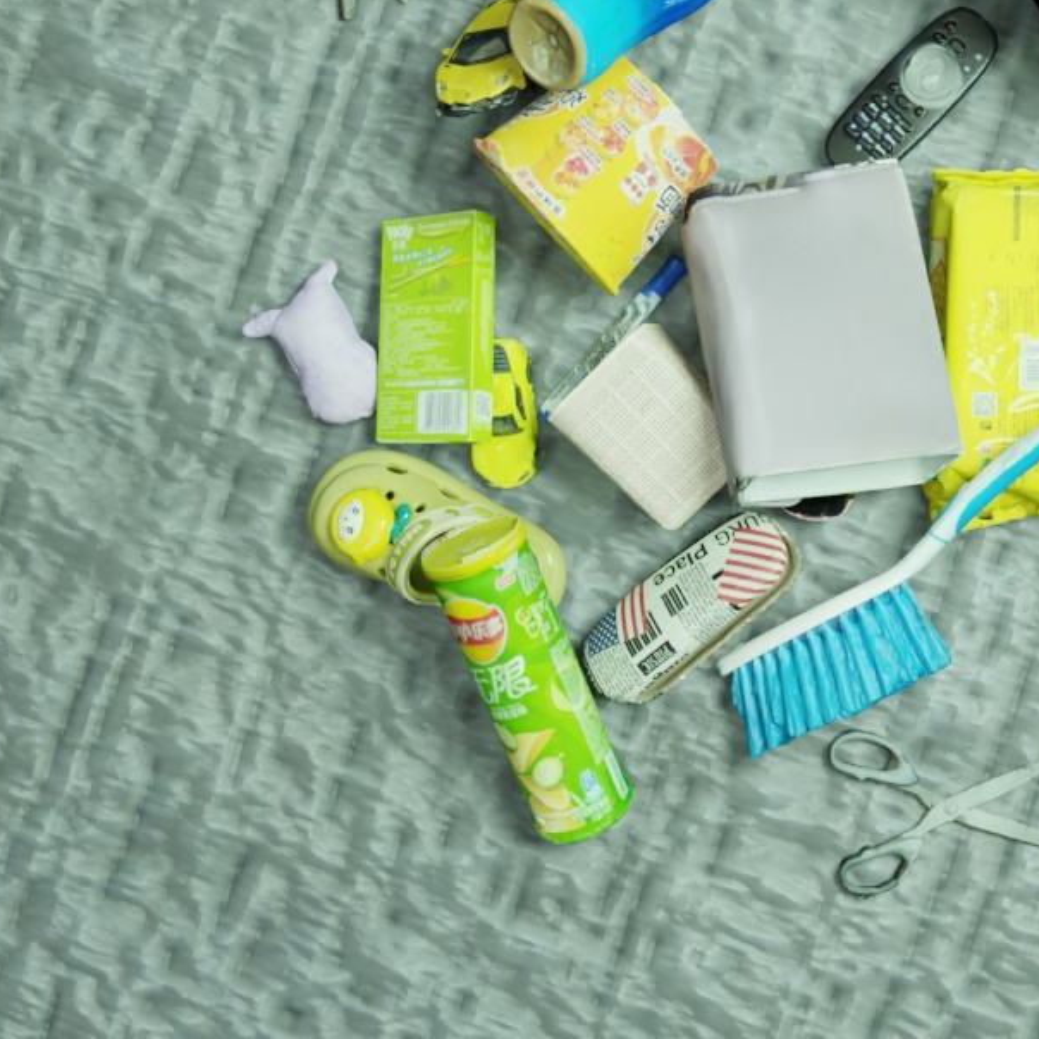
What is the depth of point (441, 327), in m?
1.067
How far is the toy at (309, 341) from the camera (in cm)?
110.9
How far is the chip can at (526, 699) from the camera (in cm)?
104.0
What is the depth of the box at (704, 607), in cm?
104.7
